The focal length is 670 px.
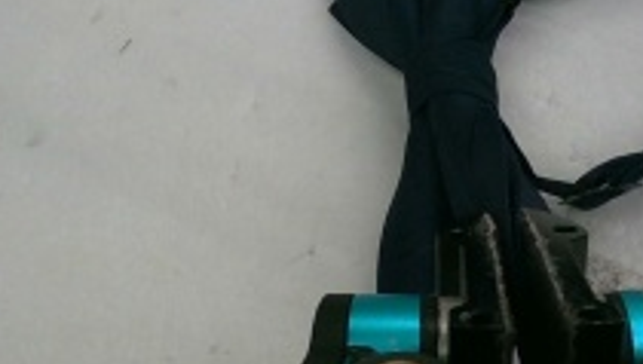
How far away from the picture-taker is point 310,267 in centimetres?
14.5

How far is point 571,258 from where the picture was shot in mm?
86

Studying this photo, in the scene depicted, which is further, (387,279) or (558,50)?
(558,50)

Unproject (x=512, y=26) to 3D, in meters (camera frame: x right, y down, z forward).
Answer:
(0.046, -0.038, 0.159)

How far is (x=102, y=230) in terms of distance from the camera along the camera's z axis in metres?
0.164

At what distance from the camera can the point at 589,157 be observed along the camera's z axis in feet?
0.455

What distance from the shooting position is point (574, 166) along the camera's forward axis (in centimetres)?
13.9

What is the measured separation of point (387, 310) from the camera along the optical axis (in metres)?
0.085

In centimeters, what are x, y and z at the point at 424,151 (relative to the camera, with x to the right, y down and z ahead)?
(2.0, -0.6, 12.9)

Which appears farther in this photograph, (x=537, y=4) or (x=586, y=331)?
(x=537, y=4)

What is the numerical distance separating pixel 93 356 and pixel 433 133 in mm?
87

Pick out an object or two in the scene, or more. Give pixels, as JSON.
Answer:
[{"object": "dark bow tie", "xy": [463, 47]}]

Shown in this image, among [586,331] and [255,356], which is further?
[255,356]

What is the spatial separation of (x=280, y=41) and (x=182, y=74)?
2.6 cm

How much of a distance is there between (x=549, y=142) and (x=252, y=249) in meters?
0.070

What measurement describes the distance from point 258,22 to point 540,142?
0.262ft

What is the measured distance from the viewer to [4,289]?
16.4 cm

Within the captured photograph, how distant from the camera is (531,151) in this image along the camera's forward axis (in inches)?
5.61
